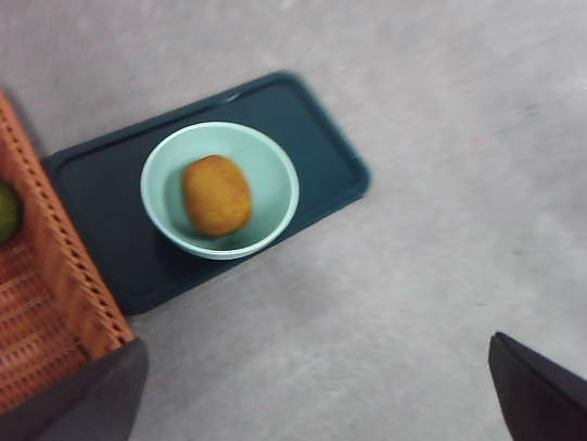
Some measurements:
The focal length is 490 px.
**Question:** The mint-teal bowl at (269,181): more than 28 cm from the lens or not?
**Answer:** yes

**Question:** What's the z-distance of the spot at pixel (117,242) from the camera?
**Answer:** about 42.5 cm

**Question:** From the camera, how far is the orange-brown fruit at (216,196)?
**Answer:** about 40.3 cm

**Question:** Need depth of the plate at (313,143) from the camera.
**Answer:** about 49.8 cm

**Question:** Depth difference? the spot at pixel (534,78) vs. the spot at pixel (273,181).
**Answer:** about 15.8 cm

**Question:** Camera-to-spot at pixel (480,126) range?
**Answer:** about 54.6 cm

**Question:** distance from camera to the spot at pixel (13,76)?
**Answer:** about 48.0 cm

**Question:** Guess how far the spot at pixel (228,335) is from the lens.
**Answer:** about 40.8 cm

